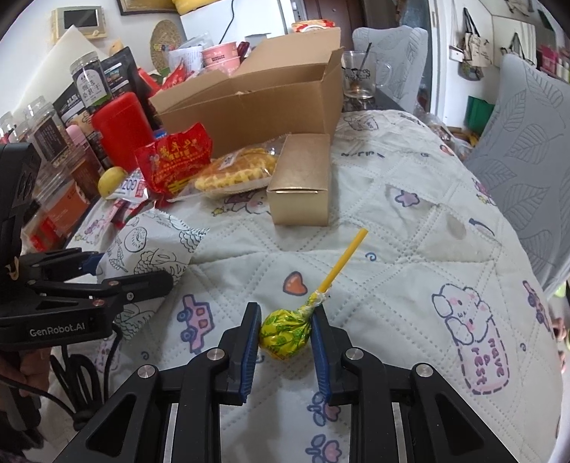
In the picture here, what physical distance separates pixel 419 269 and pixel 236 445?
15.5 centimetres

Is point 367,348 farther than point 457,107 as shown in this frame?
No

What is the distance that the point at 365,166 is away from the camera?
0.741 feet

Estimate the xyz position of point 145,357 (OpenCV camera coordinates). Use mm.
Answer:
(-100, 88, 127)

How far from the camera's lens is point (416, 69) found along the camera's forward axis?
0.416 meters

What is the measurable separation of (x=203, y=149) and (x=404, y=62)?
549 millimetres

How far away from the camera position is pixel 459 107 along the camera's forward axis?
4.507 ft

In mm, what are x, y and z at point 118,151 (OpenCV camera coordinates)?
(-297, -148, 323)

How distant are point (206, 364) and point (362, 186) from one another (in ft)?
0.624

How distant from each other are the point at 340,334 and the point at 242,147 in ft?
0.838

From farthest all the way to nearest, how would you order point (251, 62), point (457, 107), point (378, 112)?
point (457, 107) → point (251, 62) → point (378, 112)

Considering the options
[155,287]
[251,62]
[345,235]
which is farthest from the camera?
[251,62]

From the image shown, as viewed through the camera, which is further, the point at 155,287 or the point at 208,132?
the point at 208,132

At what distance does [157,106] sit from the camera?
27.2 cm

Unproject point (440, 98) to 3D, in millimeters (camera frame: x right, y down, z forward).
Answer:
(1258, -1121, 1373)

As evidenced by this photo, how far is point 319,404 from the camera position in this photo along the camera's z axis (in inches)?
3.76

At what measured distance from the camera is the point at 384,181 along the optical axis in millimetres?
203

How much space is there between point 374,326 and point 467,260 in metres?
0.091

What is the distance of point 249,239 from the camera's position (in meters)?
0.184

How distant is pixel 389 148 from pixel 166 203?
268 millimetres

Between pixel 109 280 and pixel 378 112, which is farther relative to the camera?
pixel 378 112

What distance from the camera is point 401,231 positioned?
160 mm

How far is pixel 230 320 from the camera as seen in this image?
141 mm
